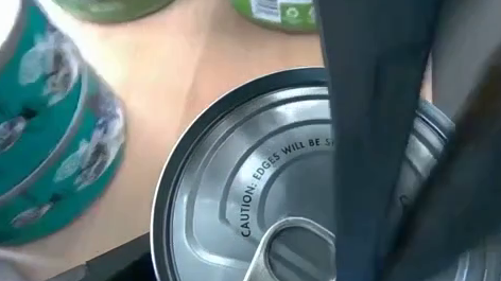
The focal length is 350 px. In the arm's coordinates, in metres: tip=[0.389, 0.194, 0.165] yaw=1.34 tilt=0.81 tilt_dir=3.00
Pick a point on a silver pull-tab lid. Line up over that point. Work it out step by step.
Silver pull-tab lid: pixel (254, 193)
Spot straight below the gripper: (320, 235)
Offset right in the picture ≈ -0.015 m
Offset up in the picture ≈ 0.003 m
Picture right, in the arm's axes = (cos(yaw), sin(yaw)) = (cos(1.34), sin(1.34)) = (0.229, 0.973)
Picture up, in the arm's axes = (-sin(yaw), cos(yaw)) = (-0.973, 0.229)
Move = offset right × picture right + offset up × picture up = -0.015 × (0.229, 0.973) + 0.003 × (-0.973, 0.229) = (-0.006, -0.014) m
New position = tip + move = (0.389, 0.194) + (-0.006, -0.014) = (0.383, 0.180) m
Distance to move = √((-0.006)² + (-0.014)²) = 0.015 m
Lined up already (within 0.02 m)? 0.015 < 0.02, so yes
